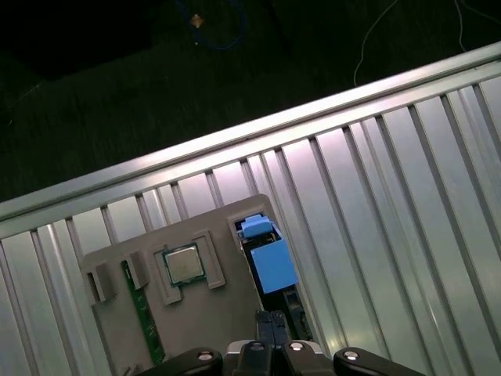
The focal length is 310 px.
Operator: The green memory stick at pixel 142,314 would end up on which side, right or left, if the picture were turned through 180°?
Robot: right
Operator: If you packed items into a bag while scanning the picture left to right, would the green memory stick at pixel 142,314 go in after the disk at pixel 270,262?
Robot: no
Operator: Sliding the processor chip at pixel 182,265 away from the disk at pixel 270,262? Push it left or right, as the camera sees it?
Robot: left
